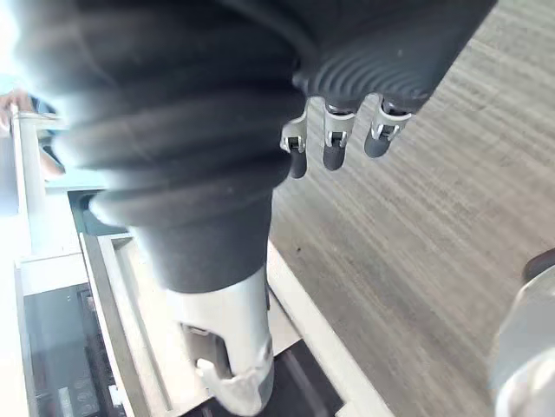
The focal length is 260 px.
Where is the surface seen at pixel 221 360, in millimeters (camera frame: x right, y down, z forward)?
(-16, 45, 83)

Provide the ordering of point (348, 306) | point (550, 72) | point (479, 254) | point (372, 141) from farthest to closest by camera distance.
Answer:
point (348, 306) > point (479, 254) > point (550, 72) > point (372, 141)

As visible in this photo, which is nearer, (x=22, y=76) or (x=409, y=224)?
(x=22, y=76)

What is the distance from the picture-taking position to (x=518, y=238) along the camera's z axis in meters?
0.486

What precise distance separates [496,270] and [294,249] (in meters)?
0.546

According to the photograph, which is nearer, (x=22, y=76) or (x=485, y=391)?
(x=22, y=76)

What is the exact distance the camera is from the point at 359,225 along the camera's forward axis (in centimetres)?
72.0

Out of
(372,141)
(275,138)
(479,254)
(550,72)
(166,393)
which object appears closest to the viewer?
(275,138)

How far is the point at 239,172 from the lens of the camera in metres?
0.062

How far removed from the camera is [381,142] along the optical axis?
0.557 ft

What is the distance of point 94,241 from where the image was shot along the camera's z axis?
16.52 inches

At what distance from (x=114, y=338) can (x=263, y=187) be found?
361 mm

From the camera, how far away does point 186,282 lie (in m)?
0.072

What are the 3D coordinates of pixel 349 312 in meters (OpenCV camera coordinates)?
(0.243, 0.287, 0.811)

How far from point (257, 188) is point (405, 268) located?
68.8 centimetres

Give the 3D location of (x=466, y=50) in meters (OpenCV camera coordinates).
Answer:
(0.358, -0.306, 0.480)

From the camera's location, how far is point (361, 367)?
0.820 meters

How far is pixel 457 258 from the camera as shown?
565mm

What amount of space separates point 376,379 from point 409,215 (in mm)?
519

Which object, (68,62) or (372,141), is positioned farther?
(372,141)

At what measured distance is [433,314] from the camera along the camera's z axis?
0.629 metres

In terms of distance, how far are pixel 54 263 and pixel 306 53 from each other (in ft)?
2.963

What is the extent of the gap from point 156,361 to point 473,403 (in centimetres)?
71.3
